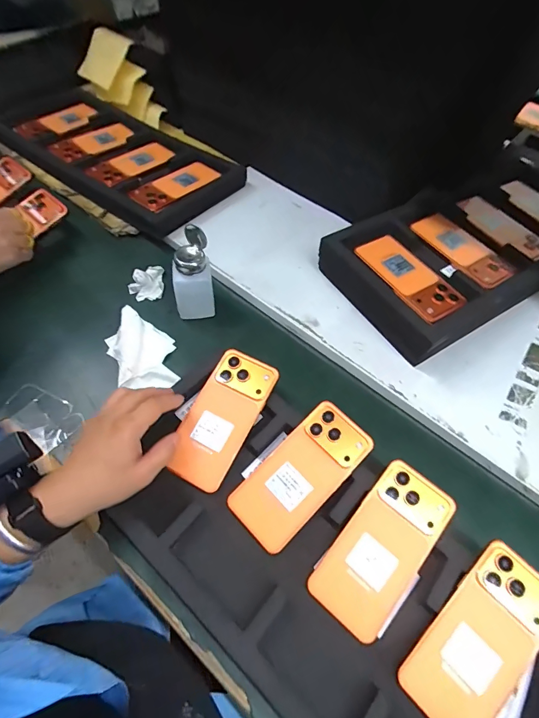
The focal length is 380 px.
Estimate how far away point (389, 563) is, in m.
0.382
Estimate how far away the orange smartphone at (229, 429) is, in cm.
44.6
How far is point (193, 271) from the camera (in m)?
0.490
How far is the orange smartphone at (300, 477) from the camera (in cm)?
41.8
